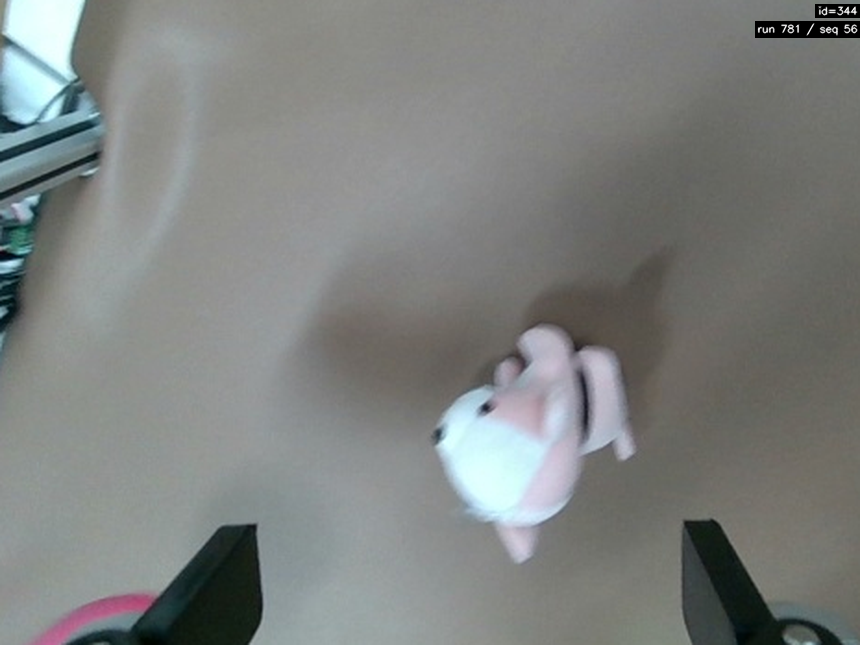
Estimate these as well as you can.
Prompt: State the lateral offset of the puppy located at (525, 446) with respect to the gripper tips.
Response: Close to 0.020m to the right.

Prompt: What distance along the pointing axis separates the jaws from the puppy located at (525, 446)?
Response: Something like 0.360m.

